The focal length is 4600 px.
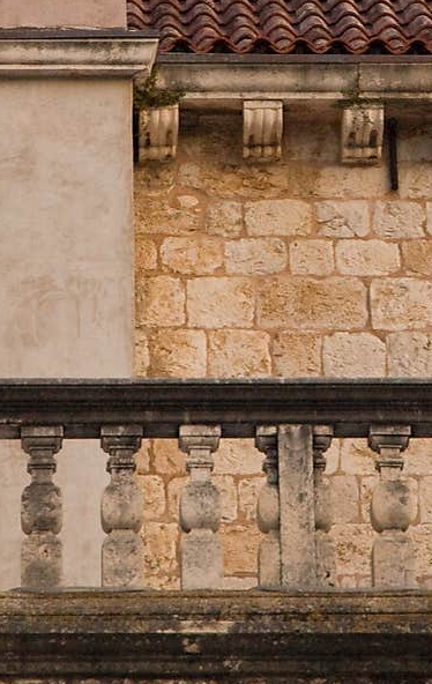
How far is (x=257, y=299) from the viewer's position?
21.4m

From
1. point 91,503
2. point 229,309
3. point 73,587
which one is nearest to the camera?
point 73,587

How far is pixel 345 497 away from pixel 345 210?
1.81 metres

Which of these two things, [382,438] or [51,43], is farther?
[51,43]

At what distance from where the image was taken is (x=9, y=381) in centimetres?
1572

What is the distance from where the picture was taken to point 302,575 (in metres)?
15.6

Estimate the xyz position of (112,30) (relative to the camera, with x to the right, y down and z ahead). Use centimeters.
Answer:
(-45, -136, 2014)

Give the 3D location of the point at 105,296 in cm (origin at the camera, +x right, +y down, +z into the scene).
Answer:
(-47, -19, 1946)

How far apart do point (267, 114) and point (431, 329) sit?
1259mm

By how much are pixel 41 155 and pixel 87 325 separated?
1.04 metres

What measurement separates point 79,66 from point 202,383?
4.66m

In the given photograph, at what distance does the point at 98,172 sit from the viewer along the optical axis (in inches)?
787

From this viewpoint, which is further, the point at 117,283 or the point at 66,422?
the point at 117,283

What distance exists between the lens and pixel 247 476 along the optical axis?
20.5m

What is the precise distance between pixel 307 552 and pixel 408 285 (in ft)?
19.8

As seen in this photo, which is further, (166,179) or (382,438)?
(166,179)

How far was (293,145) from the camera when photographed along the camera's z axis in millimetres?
21948

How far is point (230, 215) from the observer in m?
21.7

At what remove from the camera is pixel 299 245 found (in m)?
21.6

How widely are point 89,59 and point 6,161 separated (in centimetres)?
60

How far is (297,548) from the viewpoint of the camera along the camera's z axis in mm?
15640

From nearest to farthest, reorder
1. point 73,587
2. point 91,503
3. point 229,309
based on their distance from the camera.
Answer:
point 73,587 → point 91,503 → point 229,309

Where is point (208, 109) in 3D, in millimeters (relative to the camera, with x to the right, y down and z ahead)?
(-35, -1091, 21568)
